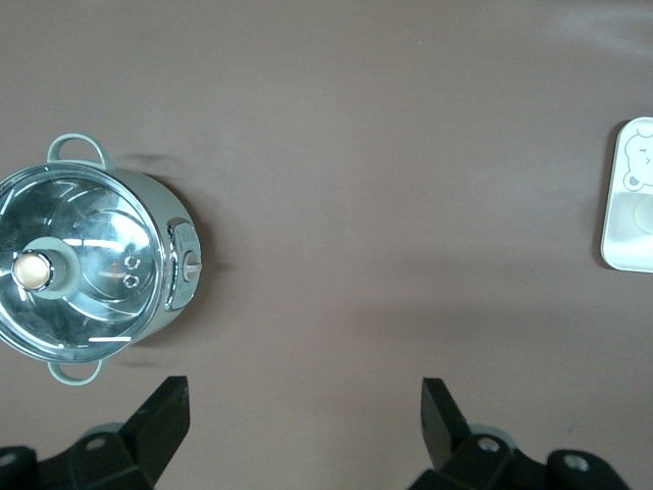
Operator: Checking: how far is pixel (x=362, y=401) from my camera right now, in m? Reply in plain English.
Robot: Along the camera's viewing axis, pixel (x=362, y=401) is 0.610 m out.
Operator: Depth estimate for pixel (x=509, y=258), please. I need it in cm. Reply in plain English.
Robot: From the lens, pixel (x=509, y=258) is about 58.8 cm away.
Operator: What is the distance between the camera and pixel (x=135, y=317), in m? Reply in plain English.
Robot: The range from the camera to pixel (x=135, y=317) is 0.497 m.
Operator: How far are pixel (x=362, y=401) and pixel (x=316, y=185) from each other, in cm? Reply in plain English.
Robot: The straight-line distance between pixel (x=362, y=401) and pixel (x=316, y=185) is 33.8 cm.
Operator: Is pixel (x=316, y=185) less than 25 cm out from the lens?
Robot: No.
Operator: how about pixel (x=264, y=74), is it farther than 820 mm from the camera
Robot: No.
